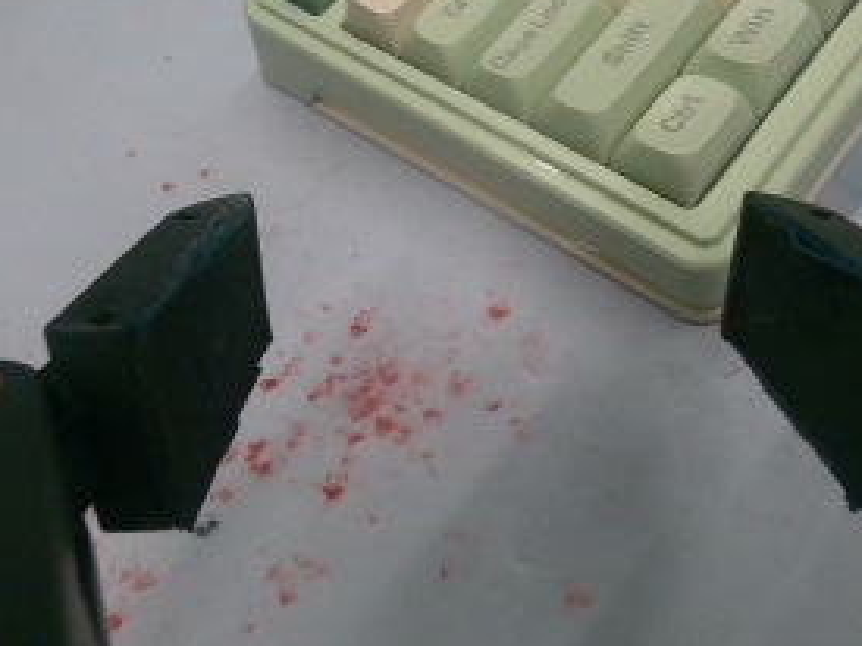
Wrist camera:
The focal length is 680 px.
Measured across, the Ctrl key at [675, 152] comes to 2 centimeters.
